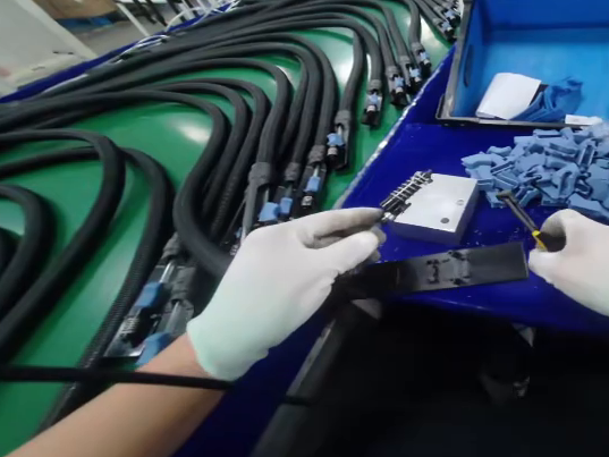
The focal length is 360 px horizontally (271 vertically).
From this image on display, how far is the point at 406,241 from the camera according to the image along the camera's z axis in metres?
0.449

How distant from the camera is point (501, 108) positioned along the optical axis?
624mm

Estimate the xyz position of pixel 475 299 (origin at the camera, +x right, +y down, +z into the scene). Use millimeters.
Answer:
(182, 108, 377)

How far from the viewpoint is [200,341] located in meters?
0.276

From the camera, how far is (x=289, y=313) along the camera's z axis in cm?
27.0

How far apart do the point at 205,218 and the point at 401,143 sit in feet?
1.139

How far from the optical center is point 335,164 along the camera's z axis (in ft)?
2.171

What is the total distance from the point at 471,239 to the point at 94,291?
0.557m

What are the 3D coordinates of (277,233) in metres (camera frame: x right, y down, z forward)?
(-0.016, 0.004, 0.294)

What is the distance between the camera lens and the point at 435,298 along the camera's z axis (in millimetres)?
399

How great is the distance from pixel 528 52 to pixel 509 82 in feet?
0.344

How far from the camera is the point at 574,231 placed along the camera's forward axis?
0.869 ft

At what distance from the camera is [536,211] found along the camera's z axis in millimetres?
402

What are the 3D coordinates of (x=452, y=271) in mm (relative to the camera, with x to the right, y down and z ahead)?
(106, 45, 259)

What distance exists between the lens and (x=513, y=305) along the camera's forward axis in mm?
373
